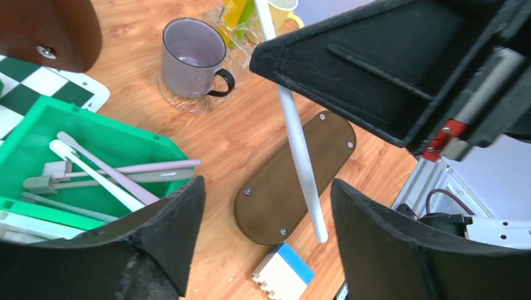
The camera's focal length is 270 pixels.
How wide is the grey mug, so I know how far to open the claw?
I'd estimate 8.6 centimetres.
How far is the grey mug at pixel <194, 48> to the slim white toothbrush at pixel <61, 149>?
Somewhere around 23.6 centimetres.
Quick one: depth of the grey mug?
About 43.2 centimetres.
